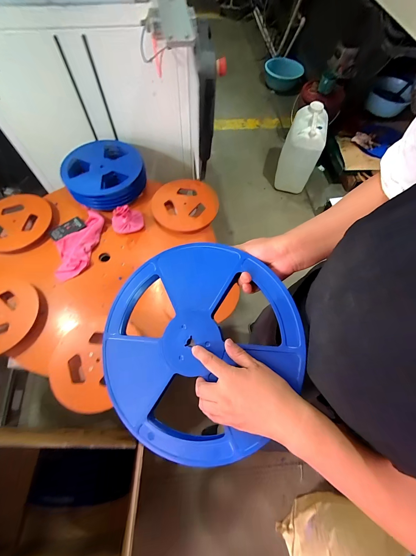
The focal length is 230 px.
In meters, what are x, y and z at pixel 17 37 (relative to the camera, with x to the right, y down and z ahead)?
(-0.591, -0.742, 0.751)

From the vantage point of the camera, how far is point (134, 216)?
92.3 cm

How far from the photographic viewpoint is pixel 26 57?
809mm

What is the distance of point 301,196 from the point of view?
5.398 feet

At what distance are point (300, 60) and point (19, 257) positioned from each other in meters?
2.423

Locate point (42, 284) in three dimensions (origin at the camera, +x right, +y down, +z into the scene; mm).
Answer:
(-574, 26, 800)

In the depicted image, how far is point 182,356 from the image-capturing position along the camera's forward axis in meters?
0.362

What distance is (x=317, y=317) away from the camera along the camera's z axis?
0.898 feet

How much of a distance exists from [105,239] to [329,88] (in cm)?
158.8

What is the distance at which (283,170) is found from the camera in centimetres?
162.3

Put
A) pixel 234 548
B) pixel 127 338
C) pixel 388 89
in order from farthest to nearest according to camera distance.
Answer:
pixel 388 89 → pixel 234 548 → pixel 127 338

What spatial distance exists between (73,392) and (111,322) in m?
0.385

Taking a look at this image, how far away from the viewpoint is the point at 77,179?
0.915 meters

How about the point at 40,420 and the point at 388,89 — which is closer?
the point at 40,420

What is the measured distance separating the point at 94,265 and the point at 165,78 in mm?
738

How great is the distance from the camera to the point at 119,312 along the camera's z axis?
1.362 ft

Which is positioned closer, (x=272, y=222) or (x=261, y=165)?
(x=272, y=222)

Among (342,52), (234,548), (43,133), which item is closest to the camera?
(234,548)

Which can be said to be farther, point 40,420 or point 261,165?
point 261,165

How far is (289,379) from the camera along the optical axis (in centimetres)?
31.1

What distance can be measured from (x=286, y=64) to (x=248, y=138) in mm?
680

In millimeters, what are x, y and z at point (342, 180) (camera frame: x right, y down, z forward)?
(884, -638, 1608)

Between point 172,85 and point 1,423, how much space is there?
1581 millimetres
